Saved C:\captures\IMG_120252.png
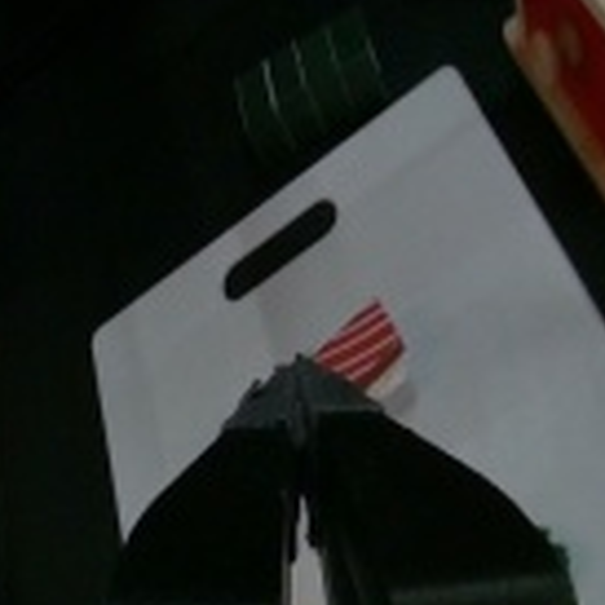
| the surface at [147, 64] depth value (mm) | 608 |
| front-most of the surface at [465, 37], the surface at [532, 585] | surface at [532, 585] |
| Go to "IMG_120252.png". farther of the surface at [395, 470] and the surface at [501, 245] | surface at [501, 245] |
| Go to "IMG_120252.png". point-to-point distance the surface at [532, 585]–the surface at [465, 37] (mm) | 442 |
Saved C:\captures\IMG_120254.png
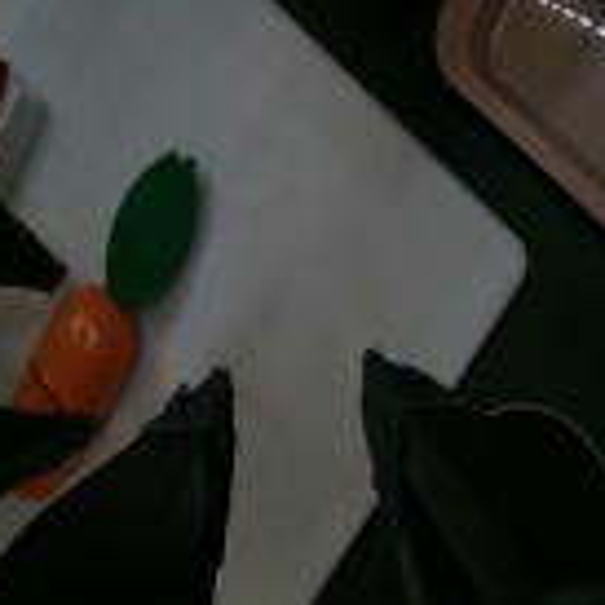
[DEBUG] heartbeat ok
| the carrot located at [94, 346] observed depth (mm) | 288 |
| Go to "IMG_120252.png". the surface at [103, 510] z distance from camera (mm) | 431 |
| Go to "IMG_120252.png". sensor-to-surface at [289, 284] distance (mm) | 446 |
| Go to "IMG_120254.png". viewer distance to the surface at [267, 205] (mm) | 300 |
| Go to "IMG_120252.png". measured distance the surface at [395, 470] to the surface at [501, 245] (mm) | 324 |
